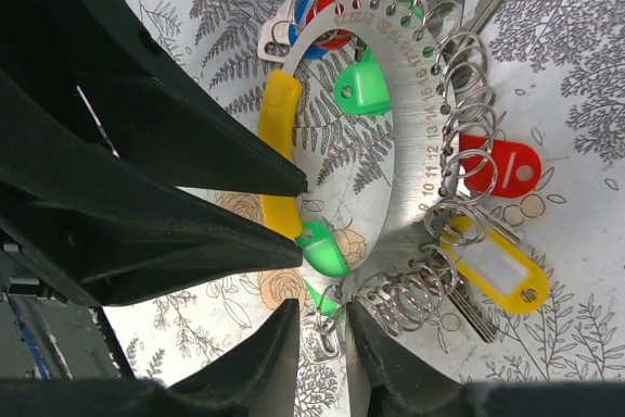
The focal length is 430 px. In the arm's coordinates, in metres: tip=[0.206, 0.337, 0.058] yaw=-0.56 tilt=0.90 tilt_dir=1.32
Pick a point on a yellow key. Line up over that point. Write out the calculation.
Yellow key: pixel (282, 91)
Where the gripper would land: (363, 293)
Offset right in the picture ≈ -0.035 m
Offset up in the picture ≈ 0.093 m
Picture right, in the arm's axes = (cos(yaw), sin(yaw)) = (cos(-0.56), sin(-0.56)) = (0.847, -0.531)
Picture up, in the arm's axes = (-sin(yaw), cos(yaw)) = (0.531, 0.847)
Move = offset right · picture right + offset up · picture up = -0.035 · (0.847, -0.531) + 0.093 · (0.531, 0.847) = (0.020, 0.097) m
New position = tip + move = (0.206, 0.337) + (0.020, 0.097) = (0.226, 0.434) m
Length of the move = √(0.020² + 0.097²) = 0.099 m
Lined up to begin with (within 0.02 m)? 0.099 ≥ 0.02, so no
